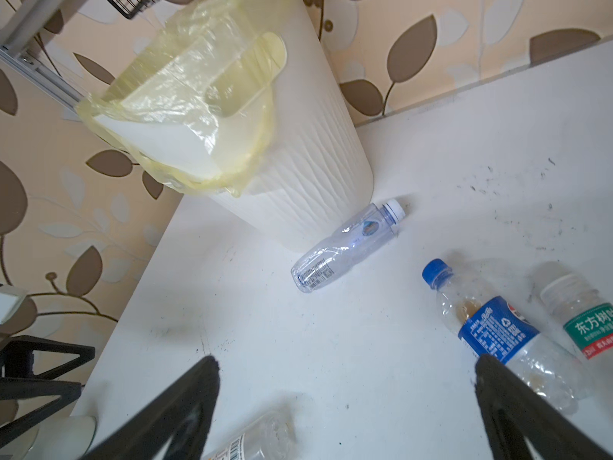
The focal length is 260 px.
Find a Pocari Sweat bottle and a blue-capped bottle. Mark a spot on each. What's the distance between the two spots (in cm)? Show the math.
Pocari Sweat bottle: at (363, 235), depth ≈ 36.0 cm
Blue-capped bottle: at (482, 320), depth ≈ 23.3 cm
Gap in the image plane ≈ 12.0 cm
Depth gap = 36.0 − 23.3 = 12.7 cm
Total distance = √(gap in the image plane² + depth gap²) = √(12.0² + 12.7²) = 17.5 cm
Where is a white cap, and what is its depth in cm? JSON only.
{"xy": [393, 206], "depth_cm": 36.2}
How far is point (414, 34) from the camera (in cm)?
43.9
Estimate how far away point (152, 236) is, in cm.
75.5
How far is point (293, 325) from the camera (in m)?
0.390
